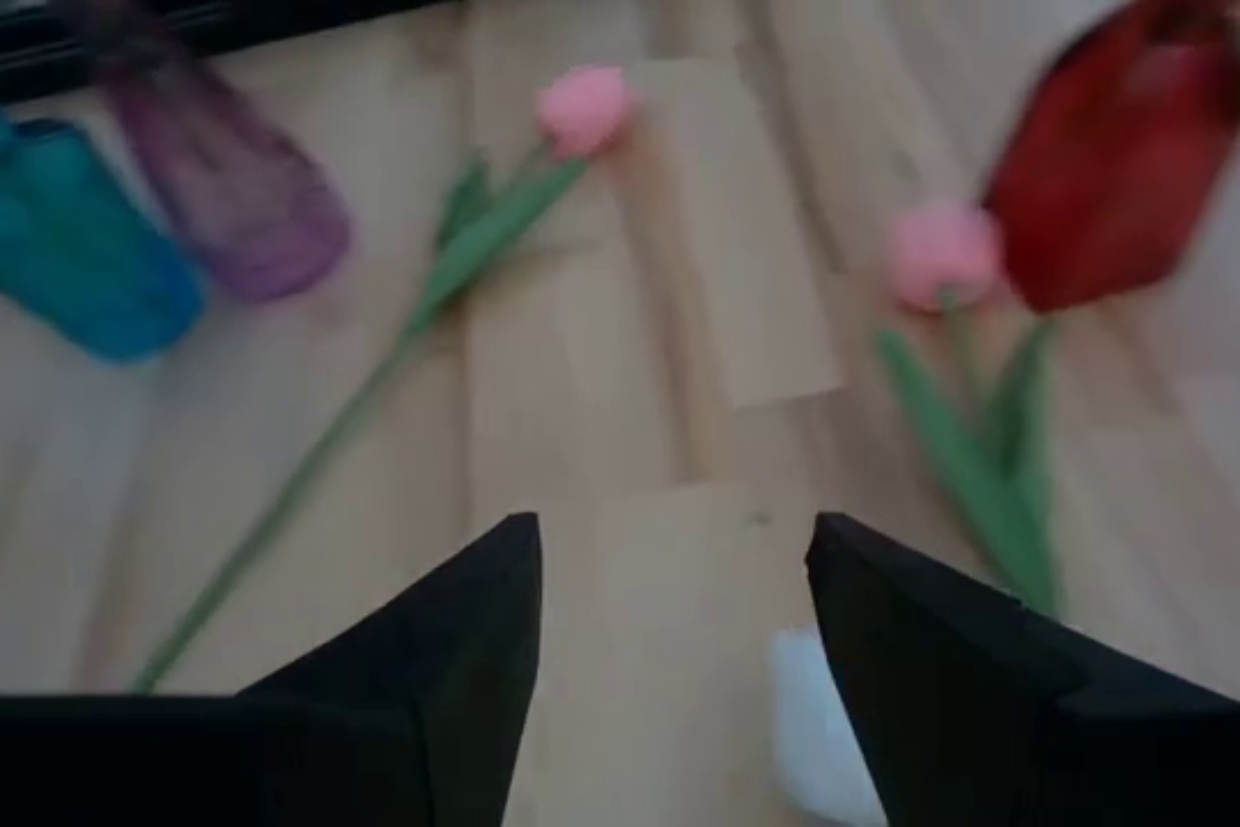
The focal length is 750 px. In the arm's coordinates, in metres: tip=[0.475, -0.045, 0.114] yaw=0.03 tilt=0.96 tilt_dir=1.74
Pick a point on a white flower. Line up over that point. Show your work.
White flower: pixel (814, 733)
Where the gripper would land: (734, 716)
Error right in the picture ≈ 0.021 m
Error up in the picture ≈ -0.005 m
Picture right, in the arm's axes = (cos(yaw), sin(yaw)) = (cos(0.03), sin(0.03)) = (1.000, 0.030)
Picture up, in the arm's axes = (-sin(yaw), cos(yaw)) = (-0.030, 1.000)
Move = error right * picture right + error up * picture up = 0.021 * (1.000, 0.030) + (-0.005) * (-0.030, 1.000) = (0.021, -0.004) m
New position = tip + move = (0.475, -0.045) + (0.021, -0.004) = (0.496, -0.049) m
Length of the move = sqrt(0.021^2 + (-0.004)^2) = 0.021 m
Lined up before moving (within 0.02 m)? 0.021 >= 0.02, so no
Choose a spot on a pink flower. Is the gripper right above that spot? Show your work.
Pink flower: pixel (942, 249)
Where the gripper would land: (734, 716)
Error right in the picture ≈ 0.082 m
Error up in the picture ≈ 0.139 m
Picture right, in the arm's axes = (cos(yaw), sin(yaw)) = (cos(0.03), sin(0.03)) = (1.000, 0.030)
Picture up, in the arm's axes = (-sin(yaw), cos(yaw)) = (-0.030, 1.000)
Move = error right * picture right + error up * picture up = 0.082 * (1.000, 0.030) + 0.139 * (-0.030, 1.000) = (0.078, 0.141) m
New position = tip + move = (0.475, -0.045) + (0.078, 0.141) = (0.553, 0.096) m
Length of the move = sqrt(0.078^2 + 0.141^2) = 0.161 m
Lined up (within 0.02 m)? 0.161 >= 0.02, so no
